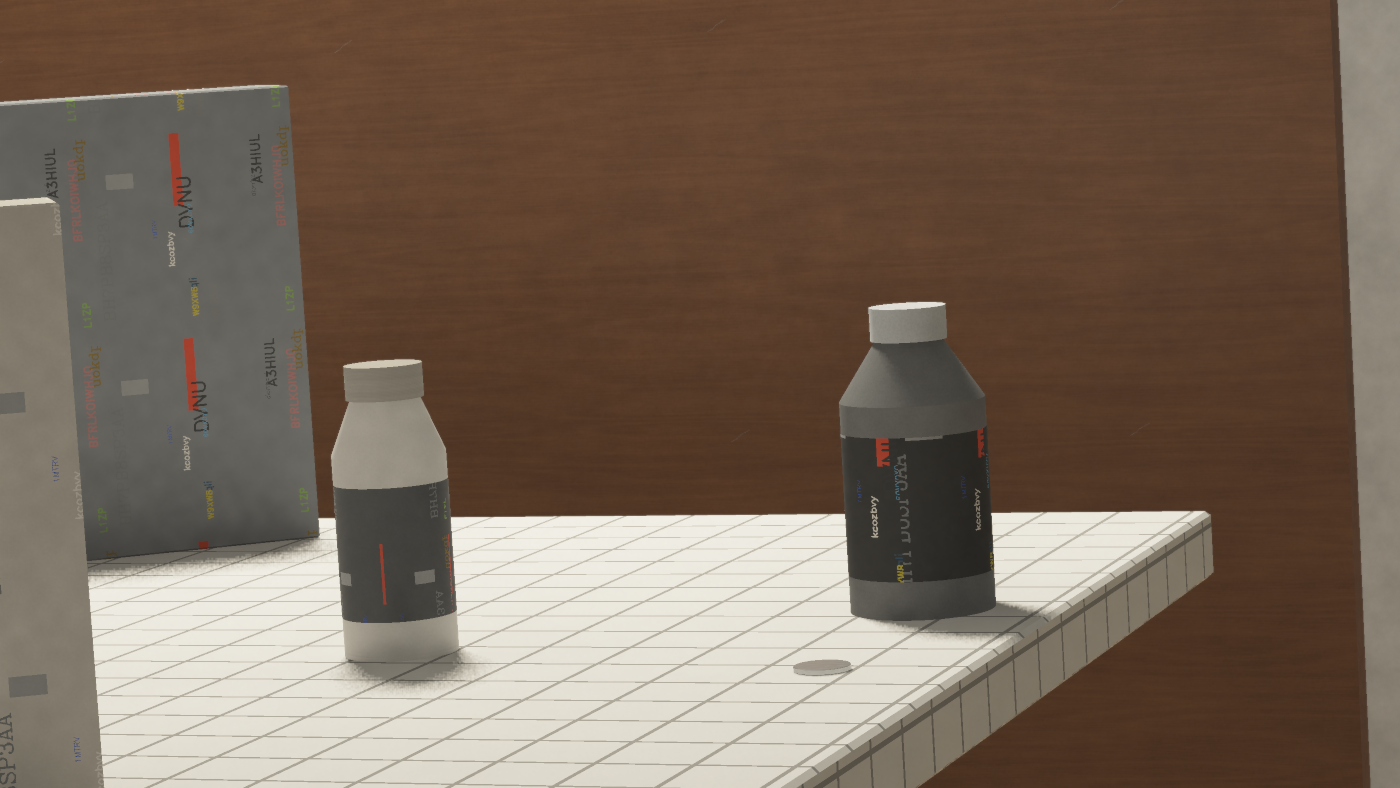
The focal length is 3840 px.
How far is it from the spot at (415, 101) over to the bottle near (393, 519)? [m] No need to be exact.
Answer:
0.7
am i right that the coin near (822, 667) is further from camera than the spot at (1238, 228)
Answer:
no
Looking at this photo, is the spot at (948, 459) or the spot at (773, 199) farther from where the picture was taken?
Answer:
spot at (773, 199)
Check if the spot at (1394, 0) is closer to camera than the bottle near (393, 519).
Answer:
no
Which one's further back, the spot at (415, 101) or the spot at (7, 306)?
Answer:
spot at (415, 101)
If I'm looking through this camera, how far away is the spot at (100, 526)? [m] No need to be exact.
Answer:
1.8
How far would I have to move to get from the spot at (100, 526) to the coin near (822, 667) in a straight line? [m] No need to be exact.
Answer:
0.5
